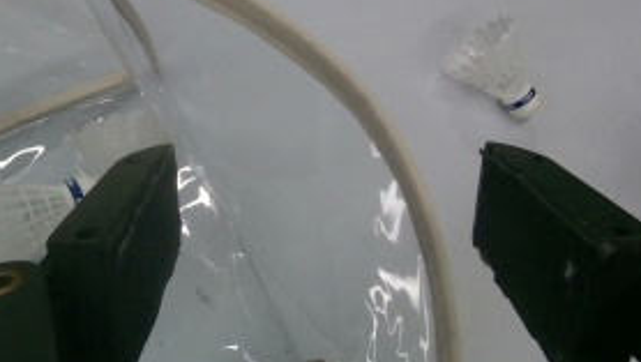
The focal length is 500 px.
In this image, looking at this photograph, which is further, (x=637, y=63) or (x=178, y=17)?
(x=637, y=63)

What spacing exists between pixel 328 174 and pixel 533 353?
0.636 ft

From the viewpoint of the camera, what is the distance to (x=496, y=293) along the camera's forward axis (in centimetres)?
38.0

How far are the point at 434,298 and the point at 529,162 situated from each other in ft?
0.179

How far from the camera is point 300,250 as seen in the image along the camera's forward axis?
1.122 feet

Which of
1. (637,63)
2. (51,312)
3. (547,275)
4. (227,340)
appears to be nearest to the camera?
(51,312)

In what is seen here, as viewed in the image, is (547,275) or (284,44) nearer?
(547,275)

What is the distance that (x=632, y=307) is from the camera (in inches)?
2.93

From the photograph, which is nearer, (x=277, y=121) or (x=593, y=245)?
(x=593, y=245)

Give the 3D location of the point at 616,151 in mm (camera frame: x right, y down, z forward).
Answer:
(254, -27, 450)

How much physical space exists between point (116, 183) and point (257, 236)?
0.836ft

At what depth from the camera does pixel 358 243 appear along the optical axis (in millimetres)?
356

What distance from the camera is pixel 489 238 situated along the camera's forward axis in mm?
100

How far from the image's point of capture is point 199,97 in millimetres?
346

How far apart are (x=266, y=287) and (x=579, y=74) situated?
1.114 feet

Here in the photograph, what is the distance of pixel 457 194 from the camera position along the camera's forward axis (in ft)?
1.282

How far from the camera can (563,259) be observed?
7.9cm

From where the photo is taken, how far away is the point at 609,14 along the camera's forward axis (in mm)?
492

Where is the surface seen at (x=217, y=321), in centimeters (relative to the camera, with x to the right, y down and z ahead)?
(-6.4, 8.7, 31.3)

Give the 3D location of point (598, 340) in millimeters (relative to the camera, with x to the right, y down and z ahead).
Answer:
(39, 23, 76)

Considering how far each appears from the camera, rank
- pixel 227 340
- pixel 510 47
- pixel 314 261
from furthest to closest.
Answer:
1. pixel 510 47
2. pixel 314 261
3. pixel 227 340

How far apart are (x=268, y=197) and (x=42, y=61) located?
17.8 centimetres
